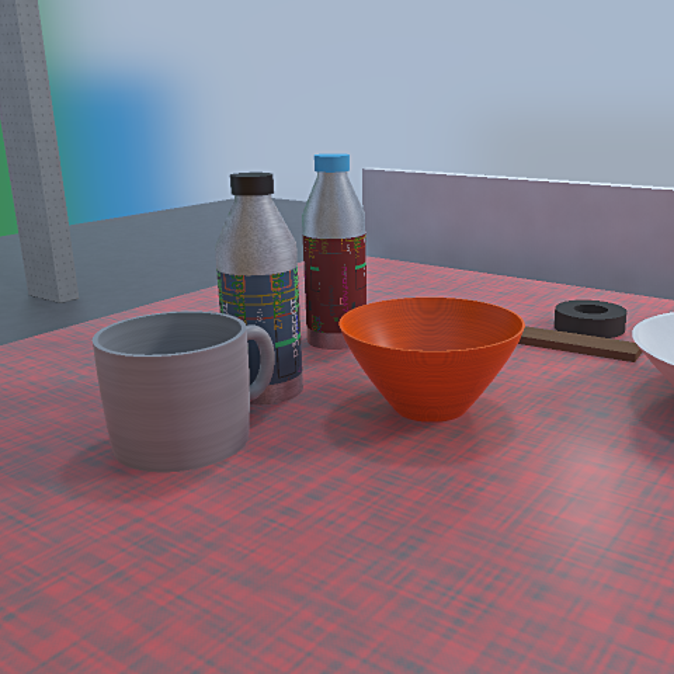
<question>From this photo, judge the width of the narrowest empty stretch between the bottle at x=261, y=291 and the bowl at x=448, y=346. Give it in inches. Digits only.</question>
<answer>1.5</answer>
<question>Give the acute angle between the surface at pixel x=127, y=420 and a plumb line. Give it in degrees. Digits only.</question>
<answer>3</answer>
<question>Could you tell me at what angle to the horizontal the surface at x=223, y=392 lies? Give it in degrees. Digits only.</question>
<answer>88</answer>
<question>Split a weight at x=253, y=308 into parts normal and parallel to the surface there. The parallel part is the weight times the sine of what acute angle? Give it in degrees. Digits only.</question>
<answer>90</answer>
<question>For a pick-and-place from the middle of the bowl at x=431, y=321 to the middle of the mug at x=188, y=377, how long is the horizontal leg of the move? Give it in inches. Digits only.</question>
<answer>6.9</answer>
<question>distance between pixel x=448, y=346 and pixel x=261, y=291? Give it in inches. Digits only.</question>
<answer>5.9</answer>
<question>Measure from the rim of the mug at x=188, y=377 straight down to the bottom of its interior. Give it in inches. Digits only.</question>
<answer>2.8</answer>
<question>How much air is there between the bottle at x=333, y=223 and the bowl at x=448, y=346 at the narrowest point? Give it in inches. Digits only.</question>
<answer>3.3</answer>
